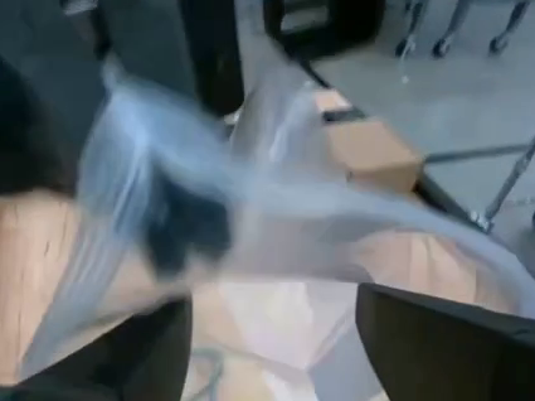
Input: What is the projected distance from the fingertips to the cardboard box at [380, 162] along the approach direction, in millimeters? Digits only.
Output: 382
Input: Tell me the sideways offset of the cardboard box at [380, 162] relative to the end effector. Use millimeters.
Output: right by 160
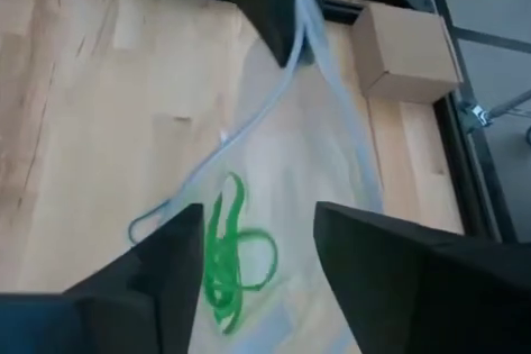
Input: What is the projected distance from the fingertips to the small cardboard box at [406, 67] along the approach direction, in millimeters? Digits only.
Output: 332
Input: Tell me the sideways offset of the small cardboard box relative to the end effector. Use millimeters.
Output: right by 200
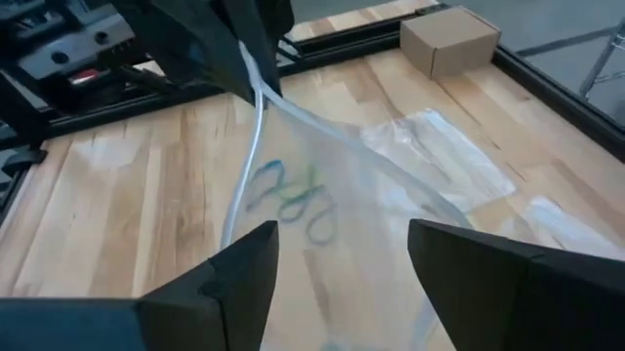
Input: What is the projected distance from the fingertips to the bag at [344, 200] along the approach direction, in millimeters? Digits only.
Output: 230
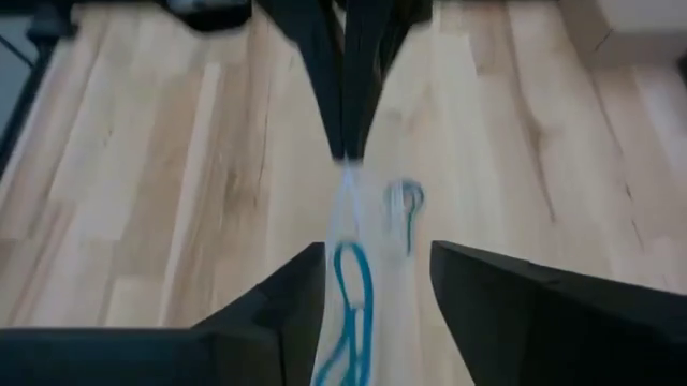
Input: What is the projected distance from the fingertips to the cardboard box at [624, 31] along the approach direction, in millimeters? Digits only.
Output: 291
